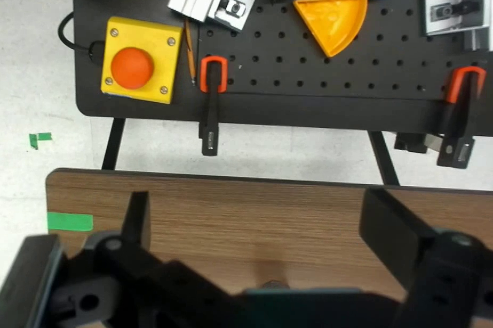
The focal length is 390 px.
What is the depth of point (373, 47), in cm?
41.2
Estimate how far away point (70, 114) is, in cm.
122.4
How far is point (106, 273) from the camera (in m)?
0.109
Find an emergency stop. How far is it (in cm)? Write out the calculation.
Position in the image: (133, 68)
Edge pixels: (134, 99), (145, 22)
Apparent span = √((145 − 134)² + (99 − 22)²) = 78 px
True span ≈ 7.6 cm
Distance from the camera = focal length × true span / apparent span = 390 × 7.6 / 78 = 38.0 cm
